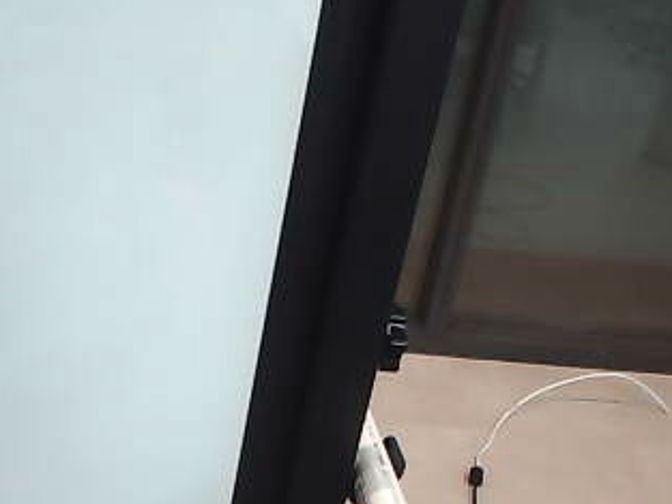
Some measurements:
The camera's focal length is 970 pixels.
Does the point at (550, 9) fall at a range of less than 3.2 metres from the camera?

Yep.

How much distance separates the camera from the point at (95, 252)?

0.29 metres.

What's the depth to the point at (542, 397)?

2.18 metres.

